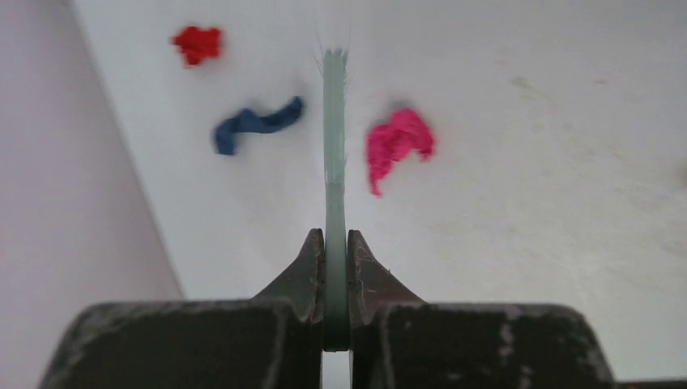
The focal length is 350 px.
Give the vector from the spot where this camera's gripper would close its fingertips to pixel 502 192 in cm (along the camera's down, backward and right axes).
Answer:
(-2.1, -15.7, 14.1)

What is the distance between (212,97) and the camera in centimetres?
42.4

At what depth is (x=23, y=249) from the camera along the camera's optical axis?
1.420 ft

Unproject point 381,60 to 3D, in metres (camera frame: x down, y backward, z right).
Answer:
(-0.129, -0.330, 0.035)

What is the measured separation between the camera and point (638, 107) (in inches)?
10.10

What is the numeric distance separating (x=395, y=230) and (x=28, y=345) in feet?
1.499

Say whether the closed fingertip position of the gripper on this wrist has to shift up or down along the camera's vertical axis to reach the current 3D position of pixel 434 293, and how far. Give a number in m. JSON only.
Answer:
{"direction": "down", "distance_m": 0.081}

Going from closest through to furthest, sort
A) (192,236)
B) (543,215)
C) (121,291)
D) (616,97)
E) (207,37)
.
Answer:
(616,97) → (543,215) → (207,37) → (192,236) → (121,291)

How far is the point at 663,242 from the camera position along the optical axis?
26.5cm

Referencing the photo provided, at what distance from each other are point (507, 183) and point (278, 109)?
24.8cm

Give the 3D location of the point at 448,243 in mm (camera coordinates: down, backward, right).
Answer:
(46, -335, 99)

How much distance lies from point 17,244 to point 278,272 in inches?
12.85

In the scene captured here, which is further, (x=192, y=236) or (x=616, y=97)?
(x=192, y=236)

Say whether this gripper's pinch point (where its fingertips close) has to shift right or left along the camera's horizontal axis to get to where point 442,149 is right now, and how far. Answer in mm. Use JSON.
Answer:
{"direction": "right", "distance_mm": 92}

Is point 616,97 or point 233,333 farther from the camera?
point 616,97

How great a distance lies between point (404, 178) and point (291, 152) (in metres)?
0.133

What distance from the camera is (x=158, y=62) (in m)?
0.451

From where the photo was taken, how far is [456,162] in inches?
12.54

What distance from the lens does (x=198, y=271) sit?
0.493m

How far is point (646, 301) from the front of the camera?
276mm

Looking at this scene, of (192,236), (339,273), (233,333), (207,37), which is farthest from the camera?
(192,236)

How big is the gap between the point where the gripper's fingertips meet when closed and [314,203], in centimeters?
24.3

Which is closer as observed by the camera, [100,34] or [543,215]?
[543,215]

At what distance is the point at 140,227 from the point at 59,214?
0.112 metres

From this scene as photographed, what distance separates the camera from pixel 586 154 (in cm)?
27.5

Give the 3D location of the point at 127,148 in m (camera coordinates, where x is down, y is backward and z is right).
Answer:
(-0.069, -0.509, -0.321)

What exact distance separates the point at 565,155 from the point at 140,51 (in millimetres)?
513
